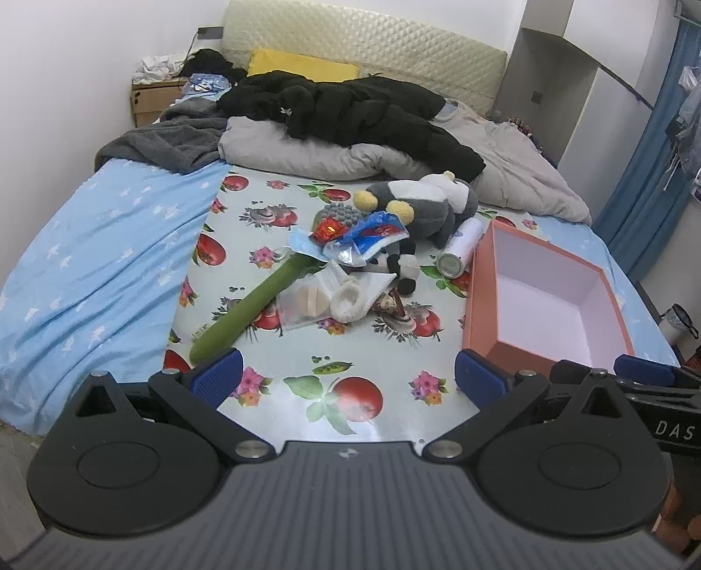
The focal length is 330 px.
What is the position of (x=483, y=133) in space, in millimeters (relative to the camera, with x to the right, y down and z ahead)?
(557, -589, 1201)

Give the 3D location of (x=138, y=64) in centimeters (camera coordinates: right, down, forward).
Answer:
(-121.5, -121.1, 129.0)

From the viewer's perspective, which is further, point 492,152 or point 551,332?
point 492,152

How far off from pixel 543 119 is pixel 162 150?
2.399 metres

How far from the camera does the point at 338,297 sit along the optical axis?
1.718 feet

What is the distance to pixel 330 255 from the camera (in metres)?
0.560

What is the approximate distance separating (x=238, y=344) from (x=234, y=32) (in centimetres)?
200.7

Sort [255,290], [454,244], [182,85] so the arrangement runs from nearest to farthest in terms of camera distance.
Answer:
[255,290]
[454,244]
[182,85]

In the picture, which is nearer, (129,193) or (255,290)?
(255,290)

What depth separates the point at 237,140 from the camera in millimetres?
823

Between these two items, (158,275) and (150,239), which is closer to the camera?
(158,275)

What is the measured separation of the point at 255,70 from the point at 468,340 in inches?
71.56

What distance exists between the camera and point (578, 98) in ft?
5.008

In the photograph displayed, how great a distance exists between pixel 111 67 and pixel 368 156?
1518 millimetres

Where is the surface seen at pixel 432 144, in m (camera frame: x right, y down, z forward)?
(0.218, -0.346, 0.801)

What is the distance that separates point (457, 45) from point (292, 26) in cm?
104.4

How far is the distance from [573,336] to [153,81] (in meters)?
2.170

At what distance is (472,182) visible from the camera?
2.914 ft

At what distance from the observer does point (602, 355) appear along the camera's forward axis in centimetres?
49.3

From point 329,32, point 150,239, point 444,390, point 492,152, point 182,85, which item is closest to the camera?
point 444,390

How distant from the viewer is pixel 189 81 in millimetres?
1391

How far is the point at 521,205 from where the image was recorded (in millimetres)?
945

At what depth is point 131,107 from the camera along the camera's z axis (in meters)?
1.417
